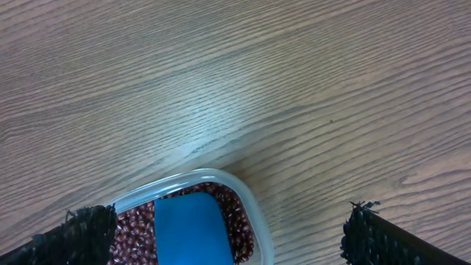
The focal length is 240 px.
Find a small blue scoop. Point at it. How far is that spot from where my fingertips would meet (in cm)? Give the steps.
Where the fingertips would meet: at (232, 219), depth ≈ 9.5 cm
Small blue scoop: at (192, 239), depth ≈ 16.1 cm
Ahead = object depth − fingertip depth = 16.1 − 9.5 = 6.6 cm
Right of the fingertips ≈ -2.7 cm
Down from the fingertips ≈ 3.8 cm
Distance = √(ahead² + right² + down²) = √(6.6² + (-2.7)² + 3.8²) = 8.1 cm
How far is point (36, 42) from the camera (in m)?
0.271
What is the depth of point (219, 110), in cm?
27.1
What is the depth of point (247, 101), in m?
0.273
